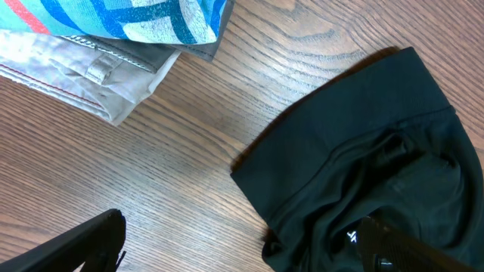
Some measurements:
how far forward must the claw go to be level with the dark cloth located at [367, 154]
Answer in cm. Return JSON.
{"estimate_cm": 11.3}

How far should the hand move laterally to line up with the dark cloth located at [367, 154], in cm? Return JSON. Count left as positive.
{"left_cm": -10.8}

